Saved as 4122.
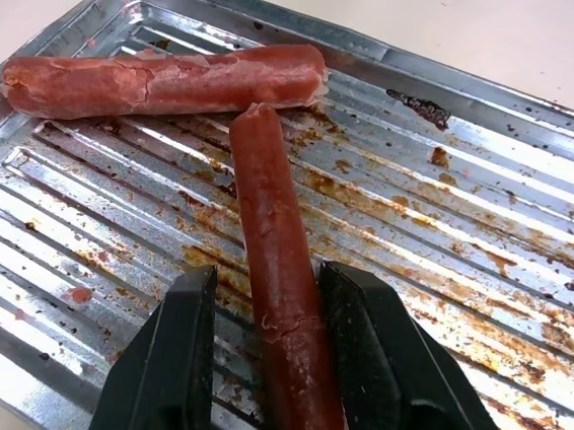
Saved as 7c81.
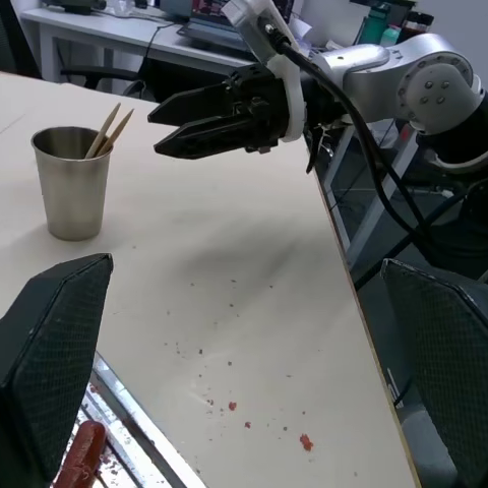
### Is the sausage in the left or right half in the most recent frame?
Left

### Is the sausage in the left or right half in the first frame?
Left

